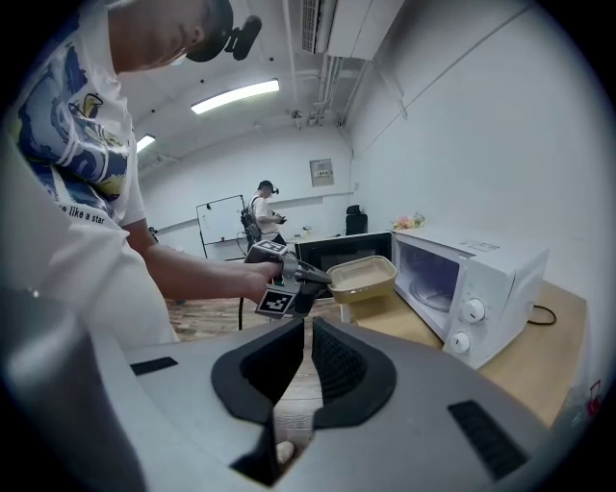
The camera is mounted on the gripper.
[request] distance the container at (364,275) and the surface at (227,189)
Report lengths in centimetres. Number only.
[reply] 322.5
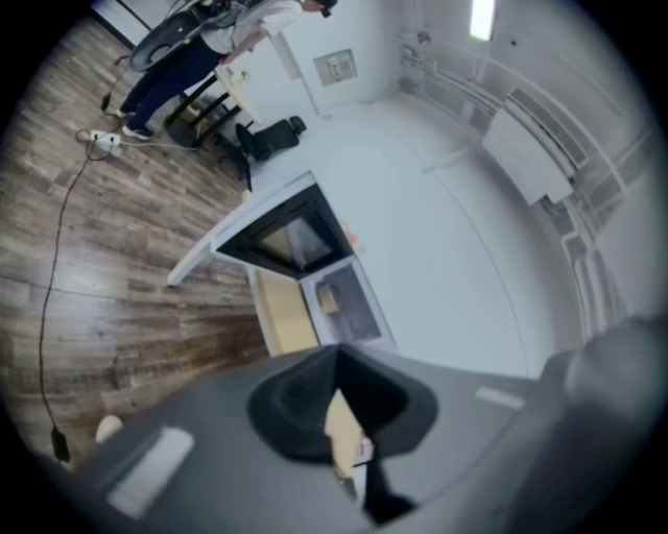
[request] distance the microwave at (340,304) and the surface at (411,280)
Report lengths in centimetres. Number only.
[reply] 90.7
